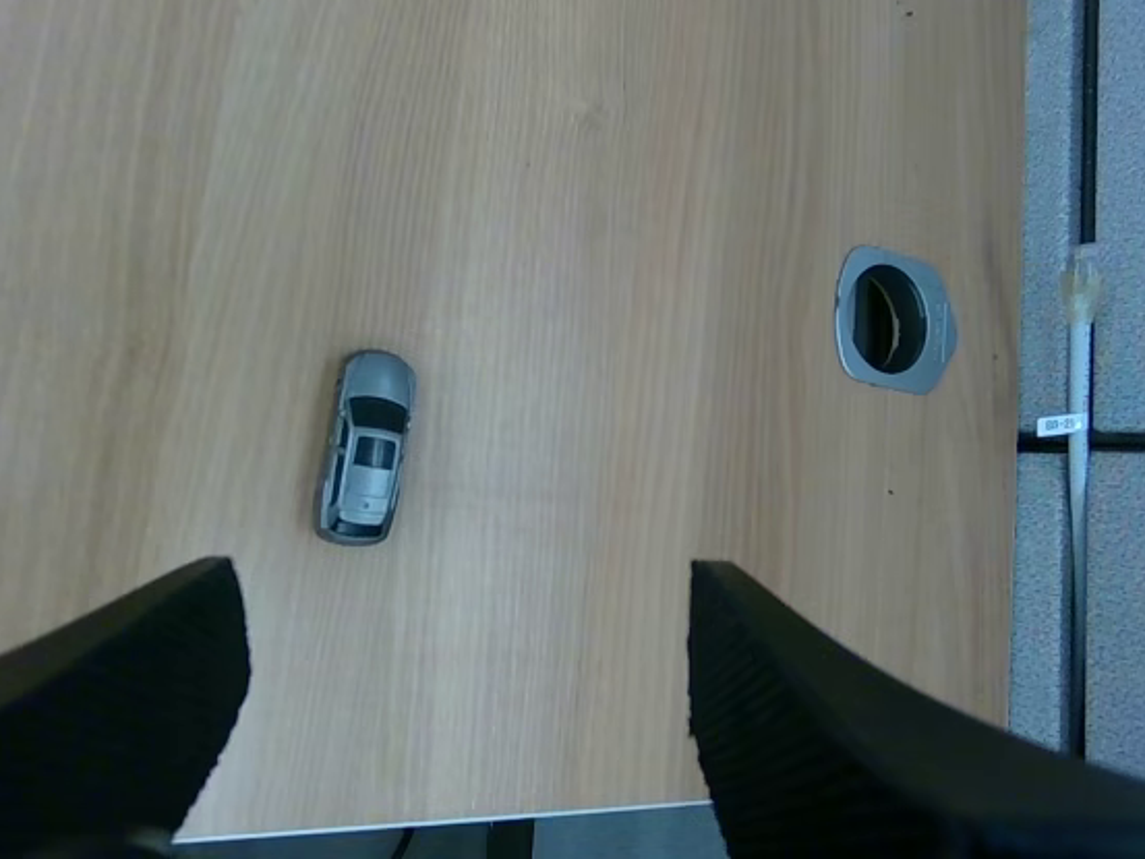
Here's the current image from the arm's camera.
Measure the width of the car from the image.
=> 0.026m.
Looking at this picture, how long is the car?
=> 0.067m.
